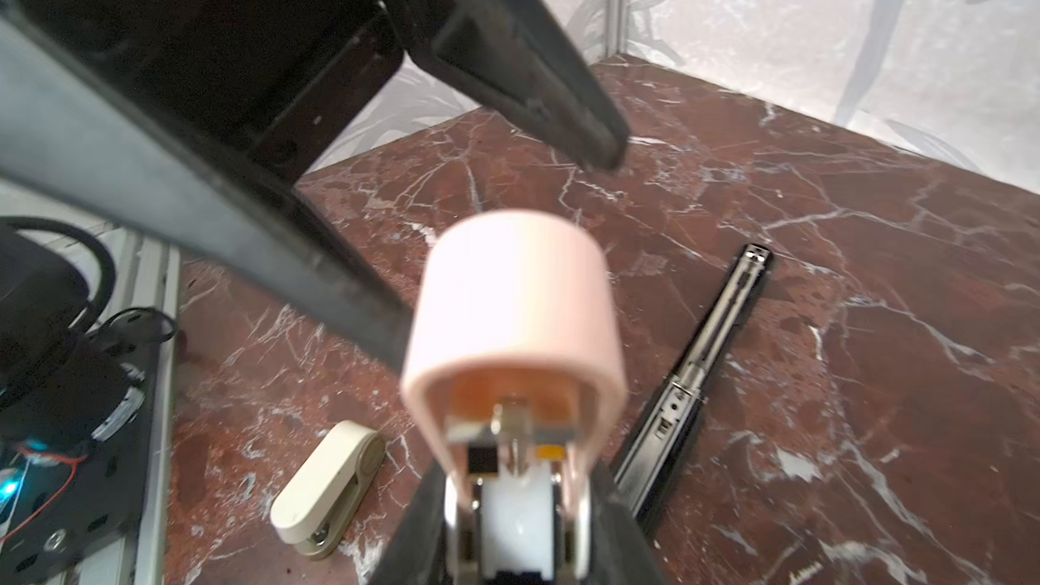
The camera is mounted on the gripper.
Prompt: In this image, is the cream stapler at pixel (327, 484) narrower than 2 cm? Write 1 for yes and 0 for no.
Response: 0

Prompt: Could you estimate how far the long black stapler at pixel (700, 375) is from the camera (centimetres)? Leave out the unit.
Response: 25.4

